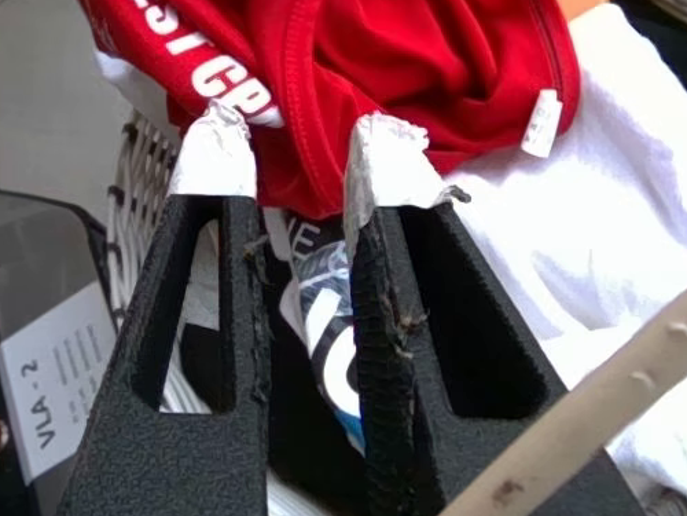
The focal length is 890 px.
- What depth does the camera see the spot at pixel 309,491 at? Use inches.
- 16.7 inches
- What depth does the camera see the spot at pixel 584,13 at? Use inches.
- 16.4 inches
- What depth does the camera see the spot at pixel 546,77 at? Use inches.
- 15.5 inches
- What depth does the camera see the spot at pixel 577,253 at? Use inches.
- 14.6 inches
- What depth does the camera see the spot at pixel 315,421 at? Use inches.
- 16.9 inches
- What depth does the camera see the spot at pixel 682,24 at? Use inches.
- 18.6 inches
